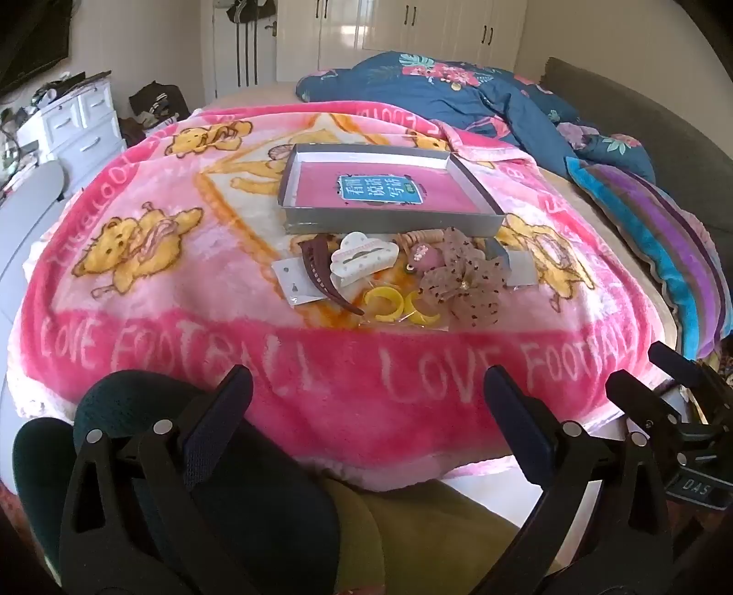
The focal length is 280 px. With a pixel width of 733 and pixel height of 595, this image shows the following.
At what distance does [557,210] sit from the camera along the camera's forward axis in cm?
45.4

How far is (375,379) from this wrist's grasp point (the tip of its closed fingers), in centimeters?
10.2

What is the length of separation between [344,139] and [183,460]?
0.639 m

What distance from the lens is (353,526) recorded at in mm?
140

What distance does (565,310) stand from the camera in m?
0.293

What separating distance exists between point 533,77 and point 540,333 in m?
3.082

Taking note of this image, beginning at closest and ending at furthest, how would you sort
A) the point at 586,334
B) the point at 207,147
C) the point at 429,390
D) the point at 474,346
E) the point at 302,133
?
the point at 429,390 < the point at 474,346 < the point at 586,334 < the point at 207,147 < the point at 302,133

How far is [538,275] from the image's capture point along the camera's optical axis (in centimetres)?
33.1

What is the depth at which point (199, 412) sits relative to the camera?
7.1cm

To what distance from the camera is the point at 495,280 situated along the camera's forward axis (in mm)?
263

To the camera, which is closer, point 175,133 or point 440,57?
point 175,133

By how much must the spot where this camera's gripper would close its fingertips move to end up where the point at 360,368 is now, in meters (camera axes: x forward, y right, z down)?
(0.098, -0.005, 0.029)

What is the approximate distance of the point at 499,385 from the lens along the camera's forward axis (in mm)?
94

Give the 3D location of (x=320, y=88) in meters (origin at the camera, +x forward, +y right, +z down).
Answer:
(0.761, -0.154, -0.685)

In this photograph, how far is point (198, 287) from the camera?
9.93 inches

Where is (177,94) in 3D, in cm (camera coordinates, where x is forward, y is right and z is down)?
(140.6, -145.5, -152.0)

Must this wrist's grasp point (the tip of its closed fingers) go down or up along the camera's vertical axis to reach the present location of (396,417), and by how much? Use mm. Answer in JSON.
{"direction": "down", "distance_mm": 67}

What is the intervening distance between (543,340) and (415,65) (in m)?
0.803

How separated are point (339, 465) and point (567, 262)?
1.322 ft

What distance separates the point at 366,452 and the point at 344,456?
0.057 feet

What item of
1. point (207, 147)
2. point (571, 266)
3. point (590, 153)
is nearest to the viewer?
point (571, 266)

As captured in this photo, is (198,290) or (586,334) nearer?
(198,290)

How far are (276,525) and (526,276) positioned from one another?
1.141 ft

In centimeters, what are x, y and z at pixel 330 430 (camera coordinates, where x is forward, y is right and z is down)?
(19.8, -2.7, 10.8)

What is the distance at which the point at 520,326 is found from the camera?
27.1 cm

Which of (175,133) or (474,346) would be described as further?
(175,133)

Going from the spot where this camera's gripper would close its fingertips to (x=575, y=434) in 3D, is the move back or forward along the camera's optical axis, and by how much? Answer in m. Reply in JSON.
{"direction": "back", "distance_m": 0.073}
